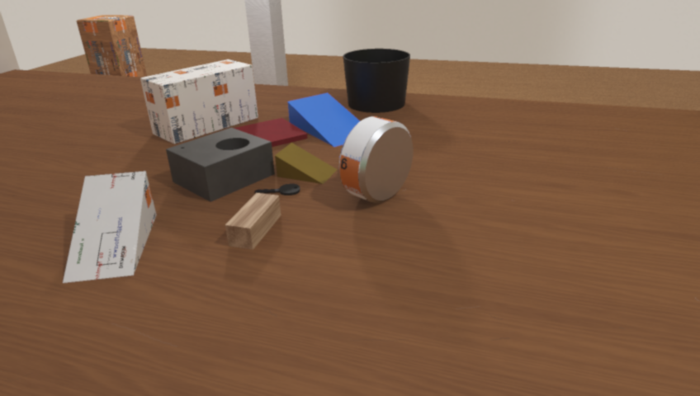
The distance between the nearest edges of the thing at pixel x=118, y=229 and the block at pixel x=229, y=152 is 5.2 cm.
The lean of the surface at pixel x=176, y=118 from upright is 0 degrees.
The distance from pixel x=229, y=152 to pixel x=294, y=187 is 8.0 cm.
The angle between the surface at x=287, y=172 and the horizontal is 90 degrees.
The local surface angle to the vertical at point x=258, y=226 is 1 degree.
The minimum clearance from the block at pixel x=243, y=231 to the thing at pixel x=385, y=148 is 6.3 cm.
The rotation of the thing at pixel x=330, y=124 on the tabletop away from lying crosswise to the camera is 55 degrees.
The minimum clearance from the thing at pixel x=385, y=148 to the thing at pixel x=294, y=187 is 5.8 cm.
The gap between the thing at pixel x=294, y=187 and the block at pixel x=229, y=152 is 2.0 cm.
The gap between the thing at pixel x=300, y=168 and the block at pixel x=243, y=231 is 7.8 cm.
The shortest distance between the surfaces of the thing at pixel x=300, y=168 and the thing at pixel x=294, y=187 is 1.5 cm.
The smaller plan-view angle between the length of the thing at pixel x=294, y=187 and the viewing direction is 85 degrees.
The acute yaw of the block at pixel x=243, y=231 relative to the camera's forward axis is 17 degrees.
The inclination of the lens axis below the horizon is 28 degrees.
